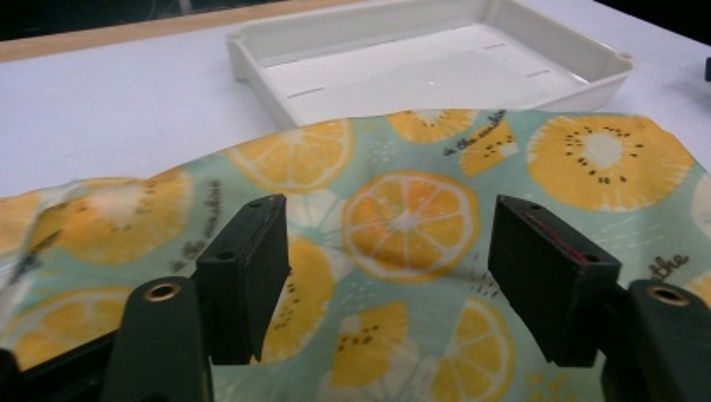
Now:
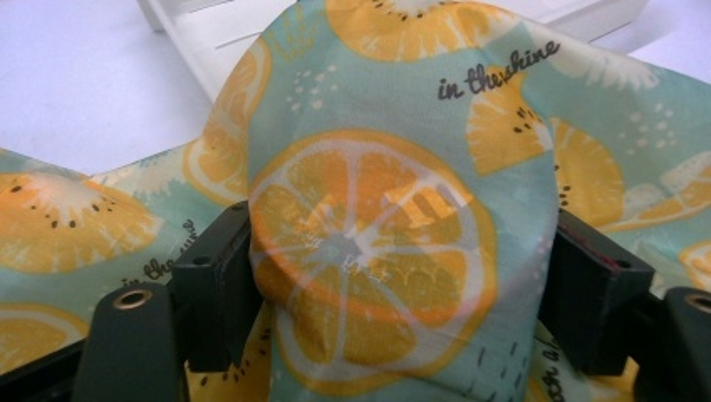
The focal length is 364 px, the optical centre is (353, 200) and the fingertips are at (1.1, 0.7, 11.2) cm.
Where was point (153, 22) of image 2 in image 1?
[238, 73]
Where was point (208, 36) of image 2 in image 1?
[281, 87]
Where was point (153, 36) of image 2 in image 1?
[235, 83]
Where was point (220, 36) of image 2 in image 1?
[289, 87]
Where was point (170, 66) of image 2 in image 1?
[250, 107]
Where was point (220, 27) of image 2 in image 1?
[289, 80]
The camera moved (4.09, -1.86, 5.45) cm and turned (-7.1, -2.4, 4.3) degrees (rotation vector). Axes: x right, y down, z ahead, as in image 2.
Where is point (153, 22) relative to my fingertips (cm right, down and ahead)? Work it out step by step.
Same point in image 1: (238, 73)
Lens distortion: small
Corrected for the turn = (238, 73) rotated by (7.1, 2.4, -4.3) degrees = (238, 31)
Shift in x = 238 - 153 = 85 px
Pixels from centre = 238 - 353 = -115 px
Depth = (focal length * move right - pixels from centre * move ahead) / shift = (364 * 4.09 - (-115) * 5.45) / 85 = (1488.76 - (-626.75)) / 85 = 2115.51 / 85 = 24.9 cm
Right of the camera: about -13.9 cm
Down from the camera: about -12.3 cm
Offset = (right, down, depth) - fingertips = (-13.9, -12.3, 24.9) - (1.1, 0.7, 11.2) = (-15.0, -13.0, 13.7) cm
Between the fingers? no
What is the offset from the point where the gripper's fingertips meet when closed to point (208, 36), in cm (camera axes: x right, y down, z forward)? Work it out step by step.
Same point in image 1: (281, 87)
Lens distortion: small
Corrected for the turn = (281, 87) rotated by (7.1, 2.4, -4.3) degrees = (283, 42)
Shift in x = 283 - 208 = 75 px
Pixels from centre = 283 - 353 = -70 px
Depth = (focal length * move right - pixels from centre * move ahead) / shift = (364 * 4.09 - (-70) * 5.45) / 75 = (1488.76 - (-381.5)) / 75 = 1870.26 / 75 = 24.9 cm
Right of the camera: about -10.0 cm
Down from the camera: about -11.4 cm
Offset = (right, down, depth) - fingertips = (-10.0, -11.4, 24.9) - (1.1, 0.7, 11.2) = (-11.1, -12.1, 13.7) cm
Between the fingers? no
